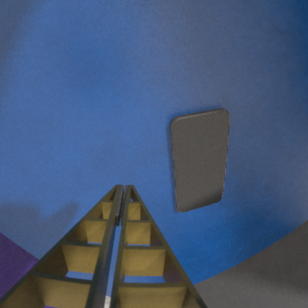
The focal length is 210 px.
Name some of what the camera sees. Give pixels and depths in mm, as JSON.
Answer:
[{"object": "phone", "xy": [200, 157], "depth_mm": 243}]

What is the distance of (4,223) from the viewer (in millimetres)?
241

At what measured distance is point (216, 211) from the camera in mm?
319

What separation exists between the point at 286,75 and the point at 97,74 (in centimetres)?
22.0

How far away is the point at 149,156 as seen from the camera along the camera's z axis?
0.237 meters

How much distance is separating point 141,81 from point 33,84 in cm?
10.0

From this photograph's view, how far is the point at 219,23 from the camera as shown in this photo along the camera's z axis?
0.573ft

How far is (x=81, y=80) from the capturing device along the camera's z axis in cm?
17.7

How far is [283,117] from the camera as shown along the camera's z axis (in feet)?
0.828

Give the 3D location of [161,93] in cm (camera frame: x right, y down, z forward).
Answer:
(0.8, -5.8, 20.2)

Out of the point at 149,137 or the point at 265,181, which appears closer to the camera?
the point at 149,137

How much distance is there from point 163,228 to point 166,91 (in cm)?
20.5

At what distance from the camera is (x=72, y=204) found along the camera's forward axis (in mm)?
248

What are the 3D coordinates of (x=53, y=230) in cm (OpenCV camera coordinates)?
(-14.1, 10.8, 26.6)

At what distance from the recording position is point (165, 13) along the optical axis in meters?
0.161

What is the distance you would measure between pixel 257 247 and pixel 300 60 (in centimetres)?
42.5
